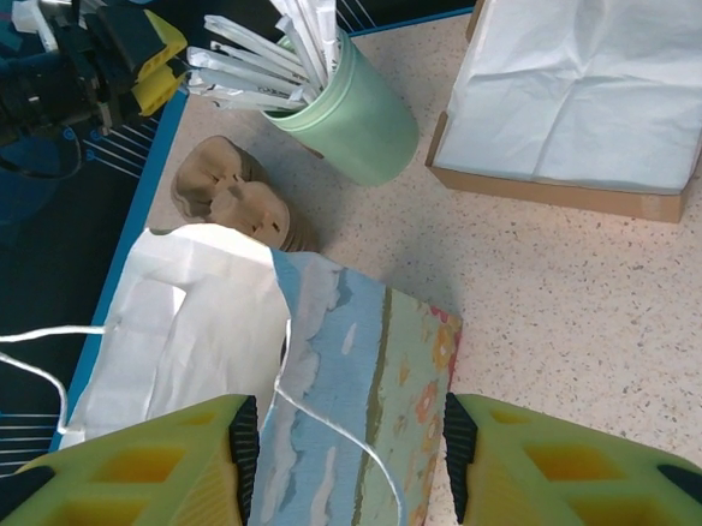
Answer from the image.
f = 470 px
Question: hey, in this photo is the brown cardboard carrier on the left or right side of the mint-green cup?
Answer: right

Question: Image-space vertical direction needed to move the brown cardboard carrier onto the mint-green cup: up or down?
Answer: up

